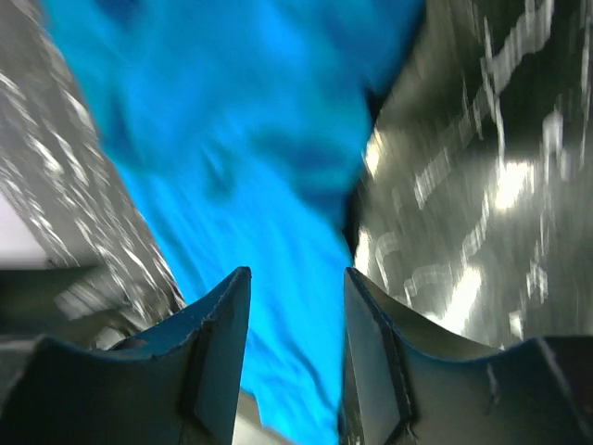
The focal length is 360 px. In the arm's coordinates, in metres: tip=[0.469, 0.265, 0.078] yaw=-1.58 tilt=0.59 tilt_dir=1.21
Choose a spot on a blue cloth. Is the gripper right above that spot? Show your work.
Blue cloth: pixel (227, 106)
Going straight down, the gripper lands at: (360, 198)
Gap right in the picture ~ -0.064 m
Gap up in the picture ~ 0.044 m
Picture right, in the arm's axes = (cos(yaw), sin(yaw)) = (cos(-1.58), sin(-1.58)) = (-0.009, -1.000)
Picture up, in the arm's axes = (-sin(yaw), cos(yaw)) = (1.000, -0.009)
Move = gap right * picture right + gap up * picture up = -0.064 * (-0.009, -1.000) + 0.044 * (1.000, -0.009) = (0.045, 0.064) m
New position = tip + move = (0.469, 0.265) + (0.045, 0.064) = (0.514, 0.329) m
Length of the move = sqrt(0.045**2 + 0.064**2) = 0.078 m
Lined up (within 0.02 m)? 0.078 >= 0.02, so no
